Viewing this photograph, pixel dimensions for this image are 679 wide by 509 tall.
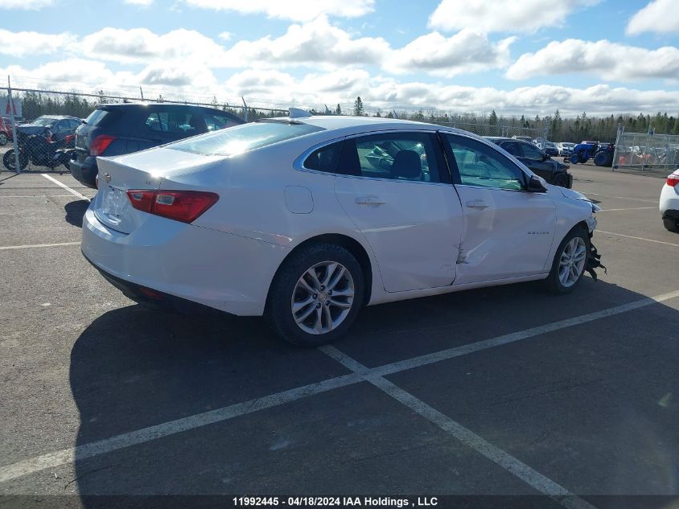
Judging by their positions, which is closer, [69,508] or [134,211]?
[69,508]

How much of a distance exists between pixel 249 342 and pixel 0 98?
16.3 m

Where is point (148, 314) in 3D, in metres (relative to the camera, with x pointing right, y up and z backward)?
(-1.55, -0.48, -4.86)

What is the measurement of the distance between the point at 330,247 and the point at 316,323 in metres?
0.57

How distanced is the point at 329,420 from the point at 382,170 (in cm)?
204

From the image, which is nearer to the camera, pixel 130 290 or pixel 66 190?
pixel 130 290

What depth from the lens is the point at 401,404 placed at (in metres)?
3.58

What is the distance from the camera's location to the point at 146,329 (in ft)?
14.9

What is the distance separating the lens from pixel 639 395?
3894mm

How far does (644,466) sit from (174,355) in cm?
292

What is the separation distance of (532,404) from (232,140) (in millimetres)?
2897

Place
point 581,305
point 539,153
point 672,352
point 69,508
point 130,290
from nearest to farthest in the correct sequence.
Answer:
1. point 69,508
2. point 130,290
3. point 672,352
4. point 581,305
5. point 539,153

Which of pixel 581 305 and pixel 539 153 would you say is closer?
pixel 581 305

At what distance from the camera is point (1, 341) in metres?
4.18

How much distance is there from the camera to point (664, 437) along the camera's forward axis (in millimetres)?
3359

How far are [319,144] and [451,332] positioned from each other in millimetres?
1871

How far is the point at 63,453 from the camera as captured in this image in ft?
9.55

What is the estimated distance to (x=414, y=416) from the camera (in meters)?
3.45

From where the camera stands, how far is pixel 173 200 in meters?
3.76

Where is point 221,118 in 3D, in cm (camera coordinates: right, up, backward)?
(-213, 246, -1085)

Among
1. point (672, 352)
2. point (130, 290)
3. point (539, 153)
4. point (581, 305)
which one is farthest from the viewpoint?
point (539, 153)

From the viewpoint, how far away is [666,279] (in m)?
7.09

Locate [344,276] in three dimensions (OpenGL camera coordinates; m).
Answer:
(0.04, -0.16, -4.39)
